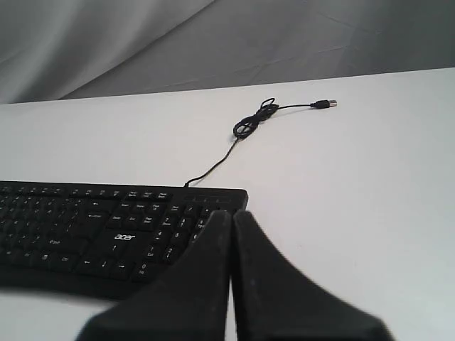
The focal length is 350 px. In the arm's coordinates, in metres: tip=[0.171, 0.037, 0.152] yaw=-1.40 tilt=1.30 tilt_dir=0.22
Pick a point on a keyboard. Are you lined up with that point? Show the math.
Keyboard: pixel (107, 230)
Going straight down, the gripper lands: below the picture
Error right in the picture ≈ -0.153 m
Error up in the picture ≈ 0.177 m
Picture right, in the arm's axes = (cos(yaw), sin(yaw)) = (cos(-1.40), sin(-1.40)) = (0.170, -0.985)
Picture up, in the arm's axes = (-sin(yaw), cos(yaw)) = (0.985, 0.170)
Move = error right × picture right + error up × picture up = -0.153 × (0.170, -0.985) + 0.177 × (0.985, 0.170) = (0.148, 0.181) m
Target = tip + move = (0.171, 0.037) + (0.148, 0.181) = (0.319, 0.218) m
Length of the move = √(0.148² + 0.181²) = 0.234 m
Lined up (within 0.02 m)? 0.234 ≥ 0.02, so no
